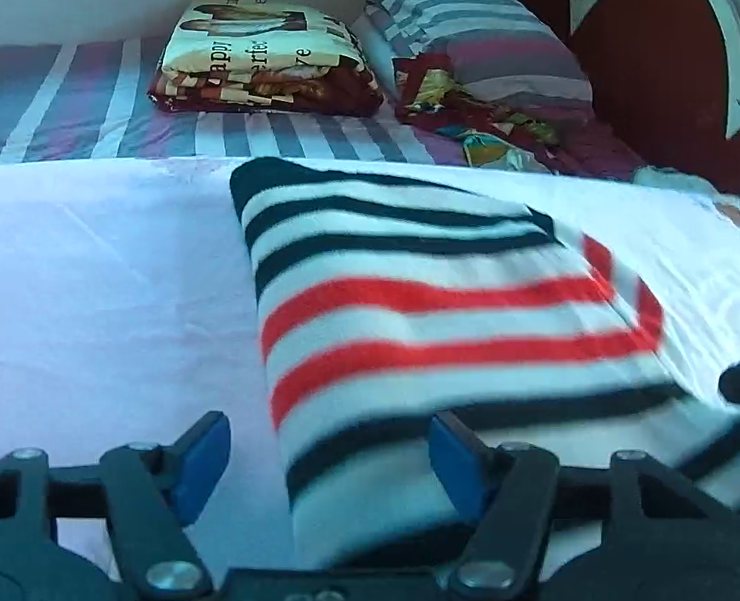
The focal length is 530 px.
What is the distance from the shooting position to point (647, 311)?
0.927 ft

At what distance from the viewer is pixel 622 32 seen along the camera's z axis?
128.0cm

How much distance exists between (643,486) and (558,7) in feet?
5.980

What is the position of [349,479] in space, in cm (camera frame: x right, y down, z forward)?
(-0.6, 5.8, 16.5)

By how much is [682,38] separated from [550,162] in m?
0.568

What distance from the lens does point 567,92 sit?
1.195 meters

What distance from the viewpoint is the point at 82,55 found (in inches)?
47.71

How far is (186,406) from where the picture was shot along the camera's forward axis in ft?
0.701

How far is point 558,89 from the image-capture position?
3.899 ft

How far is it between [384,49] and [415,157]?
50.4 cm

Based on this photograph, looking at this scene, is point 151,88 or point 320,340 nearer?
point 320,340

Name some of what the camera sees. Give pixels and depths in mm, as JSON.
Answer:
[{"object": "striped pillow", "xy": [474, 28], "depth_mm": 1176}, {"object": "white floral sheet", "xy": [25, 270], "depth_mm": 239}, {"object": "folded patterned blanket", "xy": [267, 57], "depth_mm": 1011}, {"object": "heart-shaped red headboard", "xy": [666, 50], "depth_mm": 1154}, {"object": "small knitted garment", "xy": [438, 313], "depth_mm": 228}, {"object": "striped purple bedspread", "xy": [61, 107], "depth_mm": 968}]

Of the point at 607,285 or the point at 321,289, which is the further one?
the point at 607,285

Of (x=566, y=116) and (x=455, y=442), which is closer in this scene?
(x=455, y=442)

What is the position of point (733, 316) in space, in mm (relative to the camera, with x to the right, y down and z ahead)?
(305, 13, 366)

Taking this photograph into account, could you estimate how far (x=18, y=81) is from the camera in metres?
1.039

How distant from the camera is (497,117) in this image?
1184 mm

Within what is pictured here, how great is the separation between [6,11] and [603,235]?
5.564 ft
